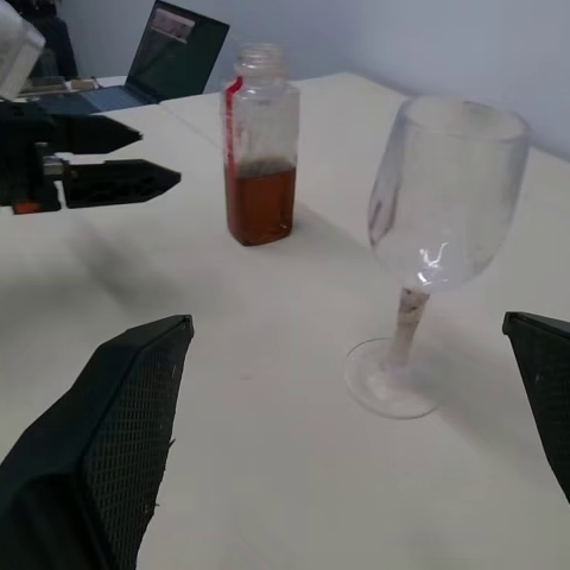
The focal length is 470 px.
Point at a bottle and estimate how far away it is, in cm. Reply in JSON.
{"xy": [259, 101], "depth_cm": 32.9}
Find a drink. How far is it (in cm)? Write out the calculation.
Location: (263, 184)
Opposite edges: (227, 202), (293, 202)
Size in the image = 293 − 227 = 66 px
True size ≈ 5.6 cm
Distance = focal length × true size ÷ size in the image = 470 × 5.6 ÷ 66 = 39.9 cm
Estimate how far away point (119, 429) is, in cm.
6.6
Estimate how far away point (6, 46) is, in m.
0.227
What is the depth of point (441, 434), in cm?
27.3
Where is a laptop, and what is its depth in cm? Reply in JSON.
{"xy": [181, 44], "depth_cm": 102.9}
